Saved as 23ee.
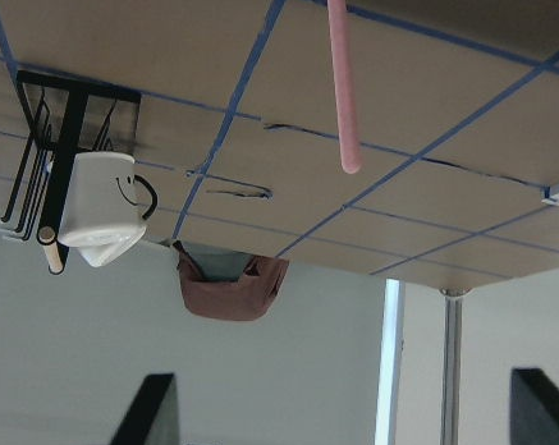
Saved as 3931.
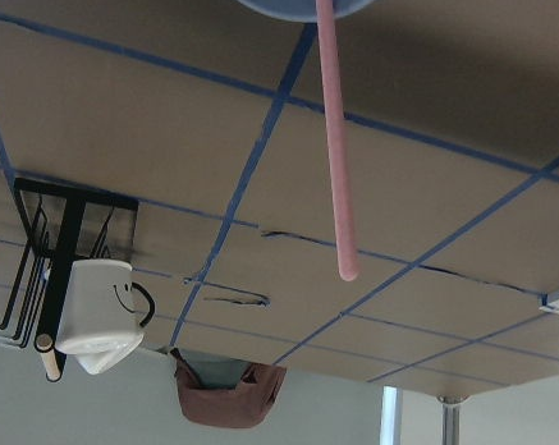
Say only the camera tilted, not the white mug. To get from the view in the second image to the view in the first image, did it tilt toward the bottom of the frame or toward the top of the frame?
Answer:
Toward the bottom of the frame
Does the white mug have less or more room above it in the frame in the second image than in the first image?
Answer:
More
